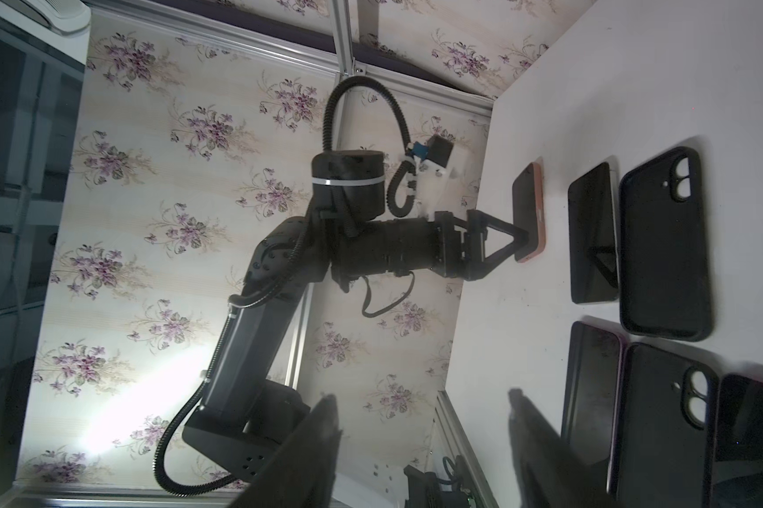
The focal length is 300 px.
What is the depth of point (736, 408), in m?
0.190
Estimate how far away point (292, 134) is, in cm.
74.5
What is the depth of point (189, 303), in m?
0.716
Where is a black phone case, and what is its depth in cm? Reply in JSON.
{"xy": [666, 293], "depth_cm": 25.2}
